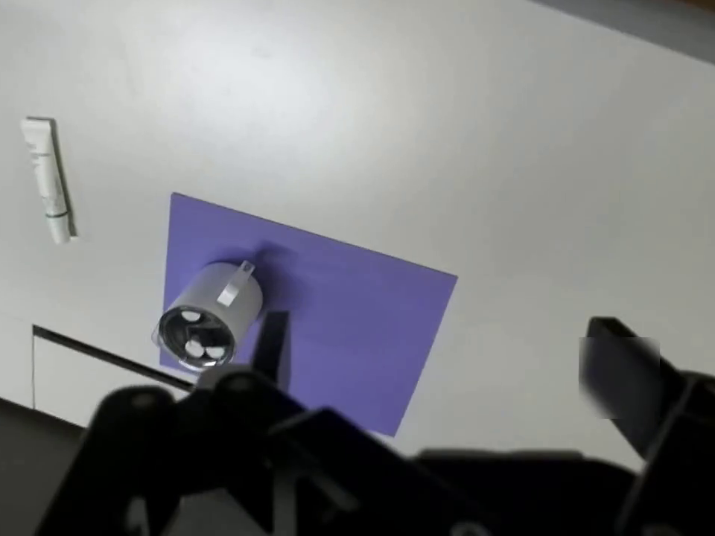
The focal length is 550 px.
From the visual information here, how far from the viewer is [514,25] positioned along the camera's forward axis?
46.0 centimetres

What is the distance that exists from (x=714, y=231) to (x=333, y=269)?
371 millimetres

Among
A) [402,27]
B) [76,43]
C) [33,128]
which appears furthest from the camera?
[33,128]

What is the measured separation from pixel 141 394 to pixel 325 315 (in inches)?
21.08

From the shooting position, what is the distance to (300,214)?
1.901ft

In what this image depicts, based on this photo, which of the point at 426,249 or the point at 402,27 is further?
the point at 426,249

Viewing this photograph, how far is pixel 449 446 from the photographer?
0.713 m

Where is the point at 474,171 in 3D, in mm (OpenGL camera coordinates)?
(111, 92, -527)

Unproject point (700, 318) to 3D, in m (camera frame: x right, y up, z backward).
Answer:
(0.348, -0.052, -0.568)

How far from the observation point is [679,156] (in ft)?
1.619

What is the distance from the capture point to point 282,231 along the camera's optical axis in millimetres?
593

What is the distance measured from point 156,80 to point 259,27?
0.393ft

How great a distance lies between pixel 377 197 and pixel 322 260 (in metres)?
0.099

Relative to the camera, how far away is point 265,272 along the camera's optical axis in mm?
624

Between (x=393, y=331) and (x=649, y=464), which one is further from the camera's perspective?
(x=393, y=331)

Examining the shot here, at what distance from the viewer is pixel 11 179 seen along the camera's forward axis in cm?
61.6

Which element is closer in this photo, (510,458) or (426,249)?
(510,458)

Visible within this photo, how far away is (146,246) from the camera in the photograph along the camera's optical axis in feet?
2.072

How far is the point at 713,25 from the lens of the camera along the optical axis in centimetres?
45.1

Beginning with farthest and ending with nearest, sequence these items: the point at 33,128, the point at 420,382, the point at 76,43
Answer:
the point at 420,382 > the point at 33,128 > the point at 76,43

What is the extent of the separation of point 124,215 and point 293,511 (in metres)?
0.585

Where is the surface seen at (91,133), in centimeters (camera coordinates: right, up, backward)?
(-28.2, 14.3, -57.0)

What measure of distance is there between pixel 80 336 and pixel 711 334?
75.1 cm
